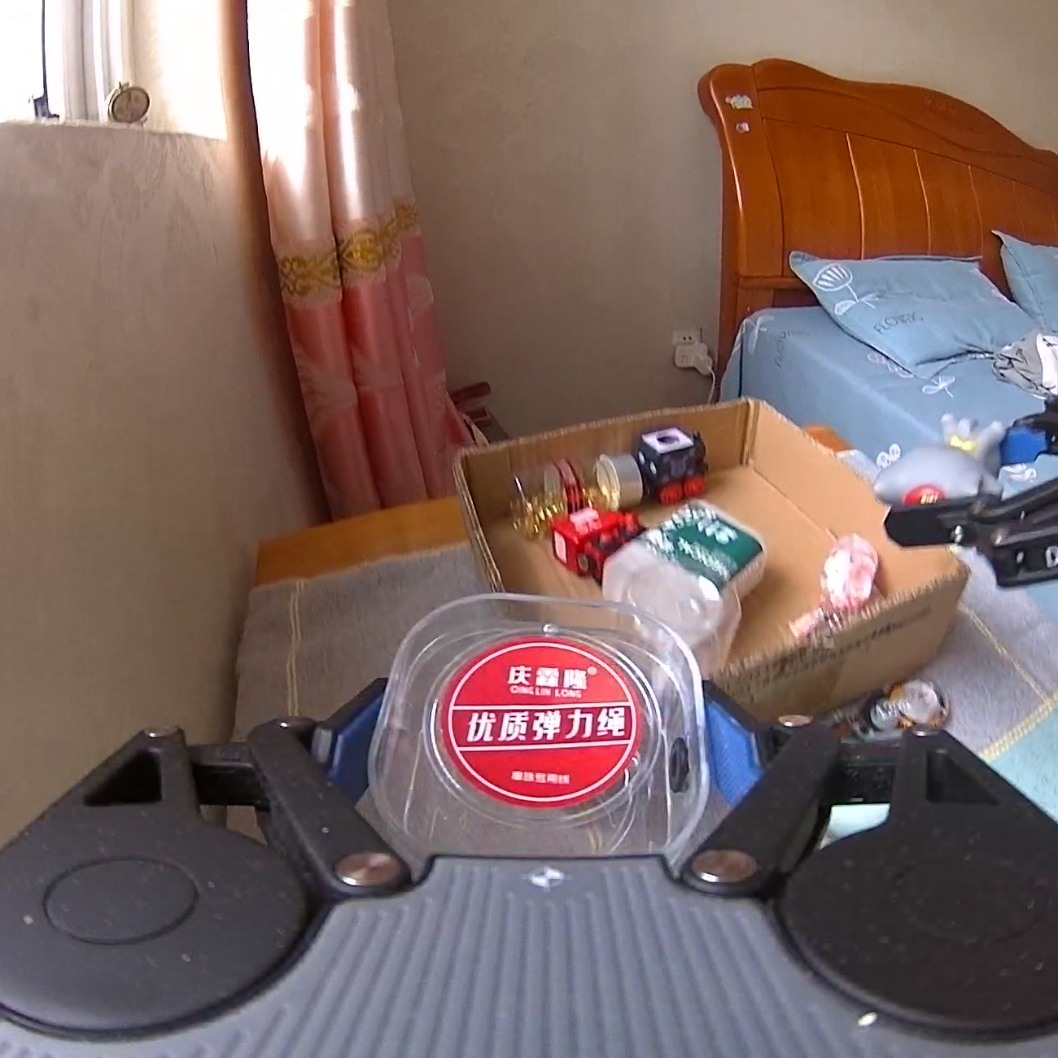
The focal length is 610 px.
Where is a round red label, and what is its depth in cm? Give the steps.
Pixel: (541, 721)
Edges: (441, 723), (640, 723)
Size in the image = 640 - 441 = 199 px
Real size: about 4.1 cm
Depth = focal length * real size / size in the image = 610 * 4.1 / 199 = 12.6 cm
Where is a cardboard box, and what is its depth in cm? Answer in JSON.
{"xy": [776, 479], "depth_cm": 45.8}
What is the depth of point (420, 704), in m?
0.119
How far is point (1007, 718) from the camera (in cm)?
28.0
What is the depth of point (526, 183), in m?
1.164
